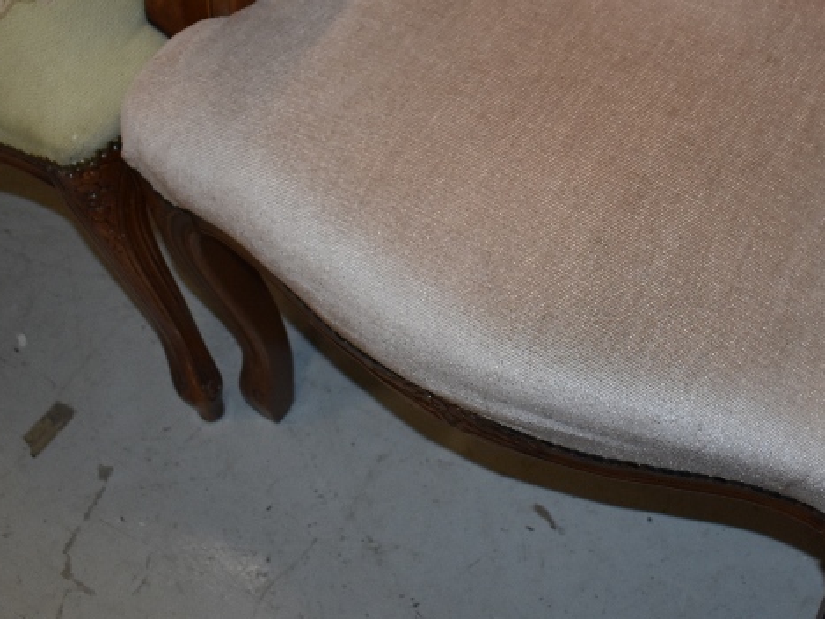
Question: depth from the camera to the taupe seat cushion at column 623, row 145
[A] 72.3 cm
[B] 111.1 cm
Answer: B

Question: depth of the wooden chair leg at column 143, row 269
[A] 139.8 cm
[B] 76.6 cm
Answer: A

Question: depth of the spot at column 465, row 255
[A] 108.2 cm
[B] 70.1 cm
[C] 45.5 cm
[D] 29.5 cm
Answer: A

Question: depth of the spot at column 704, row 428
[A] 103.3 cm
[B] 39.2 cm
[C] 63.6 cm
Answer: A

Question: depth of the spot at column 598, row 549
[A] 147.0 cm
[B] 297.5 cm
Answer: A

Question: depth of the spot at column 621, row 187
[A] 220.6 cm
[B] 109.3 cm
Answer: B

